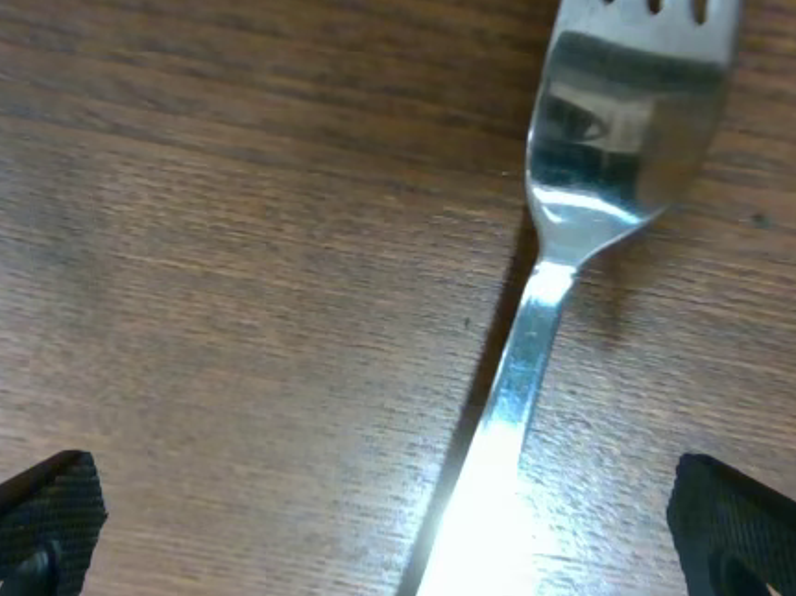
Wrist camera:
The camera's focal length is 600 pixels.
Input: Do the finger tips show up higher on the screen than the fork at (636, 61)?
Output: no
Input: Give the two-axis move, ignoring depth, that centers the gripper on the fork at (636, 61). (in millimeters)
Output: 37 millimeters to the right, then 62 millimeters up
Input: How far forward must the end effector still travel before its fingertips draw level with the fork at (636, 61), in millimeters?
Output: 18 millimeters
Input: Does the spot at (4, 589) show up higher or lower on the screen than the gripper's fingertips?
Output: lower
